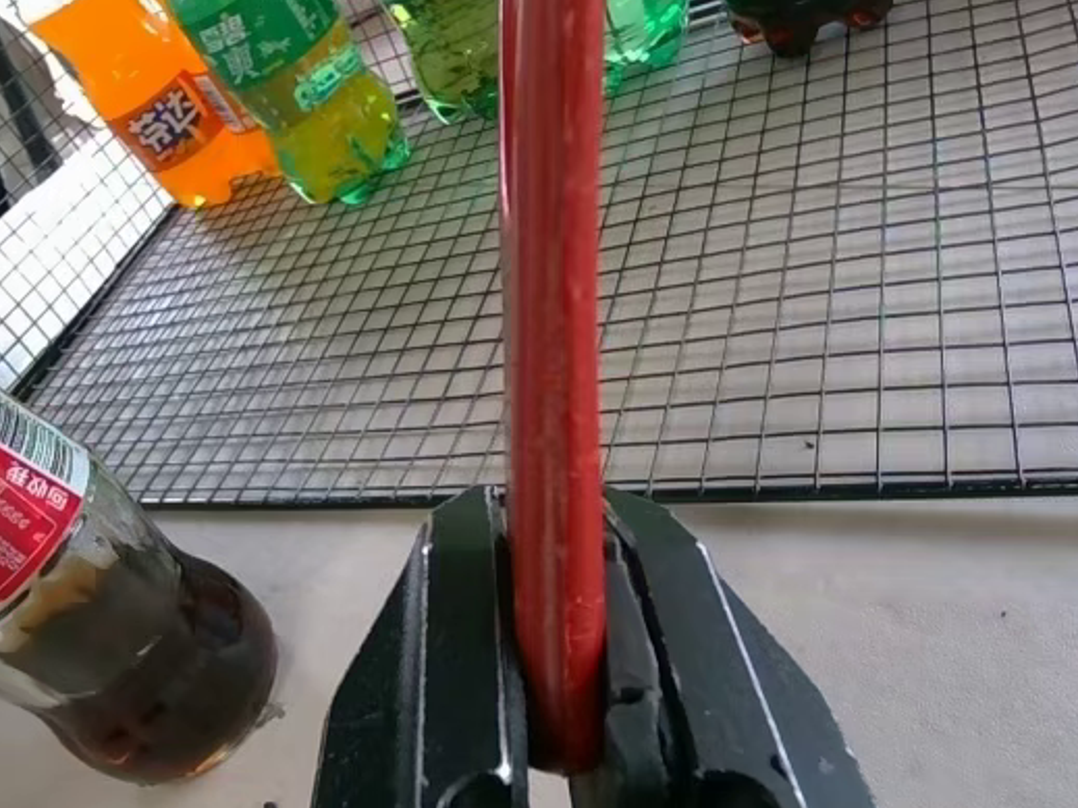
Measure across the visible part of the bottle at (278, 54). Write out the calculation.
True size ≈ 5.4 cm
Opposite edges: (229, 89), (337, 15)
Apparent size = √((337 − 229)² + (89 − 15)²) = 131 px
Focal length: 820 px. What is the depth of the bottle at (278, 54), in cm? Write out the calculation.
Depth = focal length × true size / apparent size = 820 × 5.4 / 131 = 33.8 cm
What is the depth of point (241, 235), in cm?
42.0
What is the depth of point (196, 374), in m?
0.35
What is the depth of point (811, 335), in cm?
21.3
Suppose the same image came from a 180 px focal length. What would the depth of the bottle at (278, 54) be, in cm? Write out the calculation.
Depth = focal length × true size / apparent size = 180 × 5.4 / 131 = 7.4 cm
